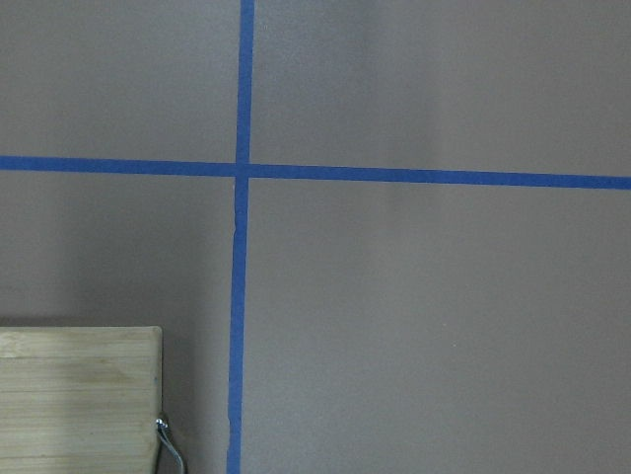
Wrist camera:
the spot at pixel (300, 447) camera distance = 0.339 metres
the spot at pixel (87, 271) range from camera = 0.331 metres
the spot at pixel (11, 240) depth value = 0.328 metres
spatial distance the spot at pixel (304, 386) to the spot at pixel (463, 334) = 0.128 metres
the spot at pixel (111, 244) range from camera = 0.333 metres
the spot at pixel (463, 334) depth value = 0.351 metres
